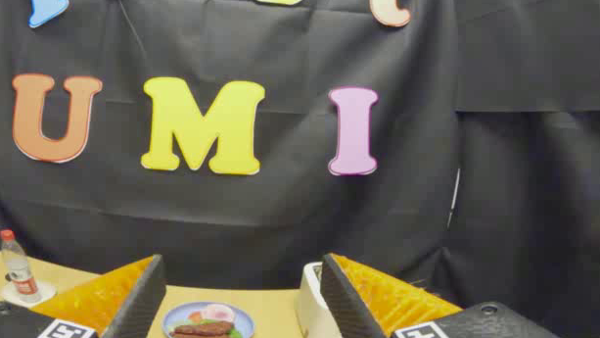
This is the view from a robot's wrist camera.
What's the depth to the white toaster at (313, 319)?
23.3in
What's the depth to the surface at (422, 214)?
41.4in
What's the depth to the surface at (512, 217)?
31.9in
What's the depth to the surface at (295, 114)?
36.5in
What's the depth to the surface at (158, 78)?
31.3in
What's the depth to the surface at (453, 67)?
38.8in
